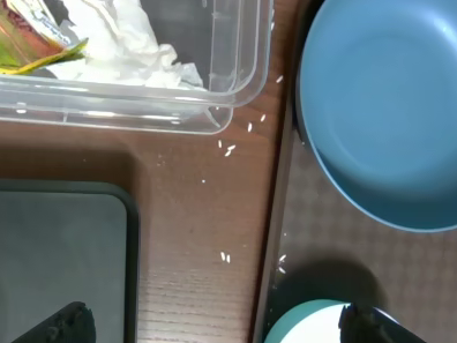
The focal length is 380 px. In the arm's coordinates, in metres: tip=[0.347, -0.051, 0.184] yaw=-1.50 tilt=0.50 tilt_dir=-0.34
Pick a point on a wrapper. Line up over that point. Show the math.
Wrapper: pixel (16, 23)
Spot straight below the gripper: (160, 233)
Error right in the picture ≈ -0.087 m
Error up in the picture ≈ 0.128 m
Picture right, in the arm's axes = (cos(yaw), sin(yaw)) = (cos(-1.50), sin(-1.50)) = (0.071, -0.997)
Picture up, in the arm's axes = (-sin(yaw), cos(yaw)) = (0.997, 0.071)
Move = error right × picture right + error up × picture up = -0.087 × (0.071, -0.997) + 0.128 × (0.997, 0.071) = (0.121, 0.096) m
Target = tip + move = (0.347, -0.051) + (0.121, 0.096) = (0.468, 0.045) m
Length of the move = √(0.121² + 0.096²) = 0.154 m
Lined up before the move (within 0.02 m)? 0.154 ≥ 0.02, so no
